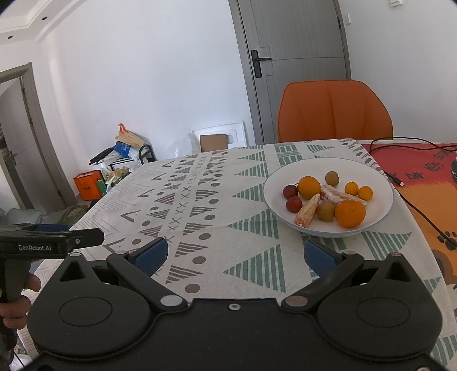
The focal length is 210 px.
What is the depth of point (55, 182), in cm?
206.6
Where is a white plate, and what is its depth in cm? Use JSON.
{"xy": [350, 170], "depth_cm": 34.2}
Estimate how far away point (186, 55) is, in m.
1.480
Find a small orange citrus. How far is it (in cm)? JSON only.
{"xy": [351, 188], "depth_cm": 30.5}
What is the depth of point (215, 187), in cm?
42.2
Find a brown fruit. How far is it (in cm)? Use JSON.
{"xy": [326, 210], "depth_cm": 27.1}
